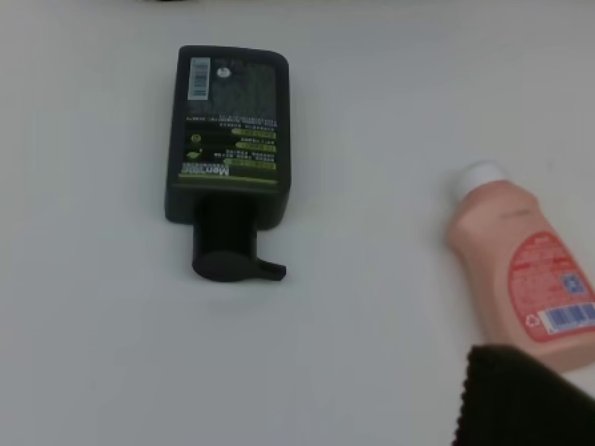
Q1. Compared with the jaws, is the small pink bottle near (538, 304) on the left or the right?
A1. Right.

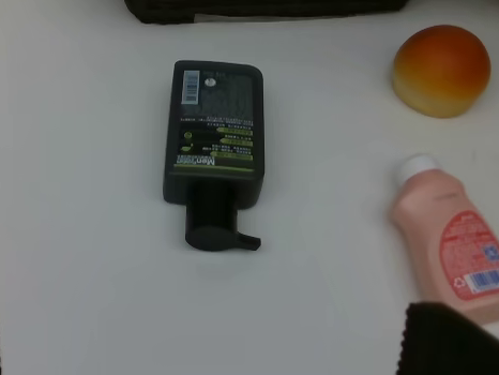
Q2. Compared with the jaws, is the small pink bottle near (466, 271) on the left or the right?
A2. Right.

